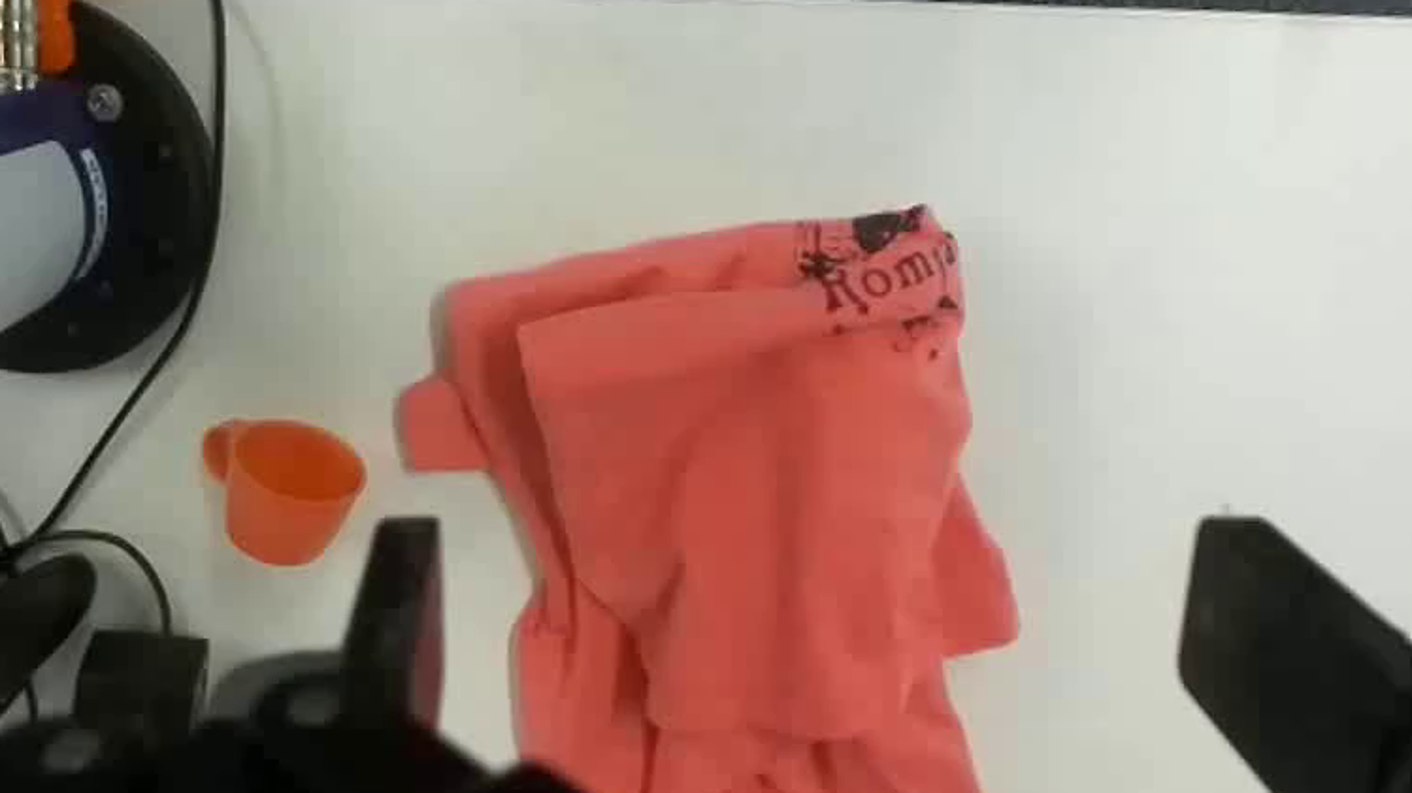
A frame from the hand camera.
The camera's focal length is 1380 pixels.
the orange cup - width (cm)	6.1
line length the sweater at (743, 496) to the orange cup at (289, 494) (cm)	19.1
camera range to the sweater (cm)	55.5
